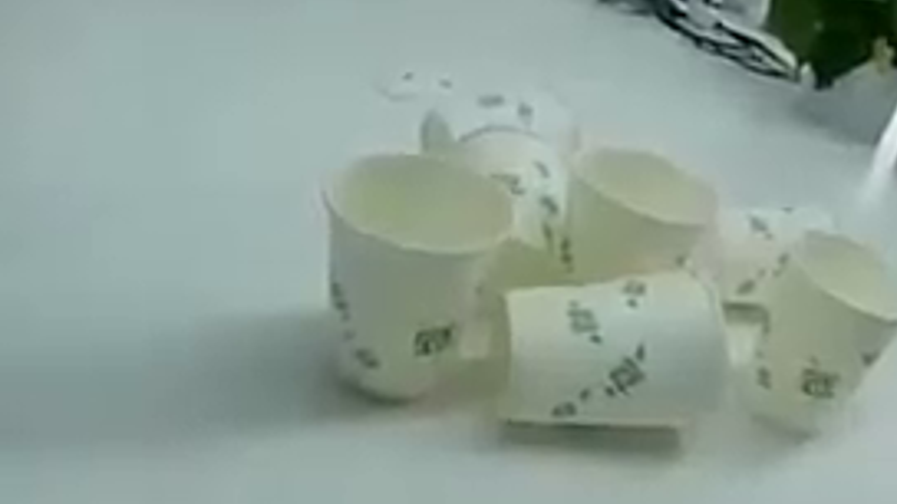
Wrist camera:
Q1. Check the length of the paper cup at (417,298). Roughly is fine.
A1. 10 cm.

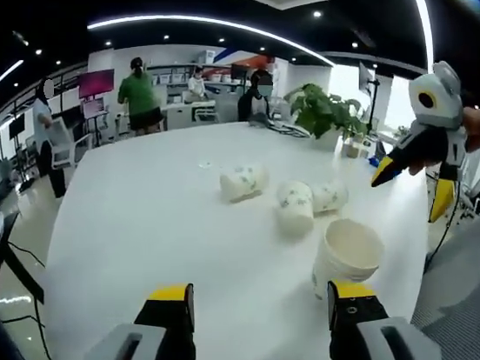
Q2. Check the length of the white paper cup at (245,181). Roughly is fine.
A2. 11 cm.

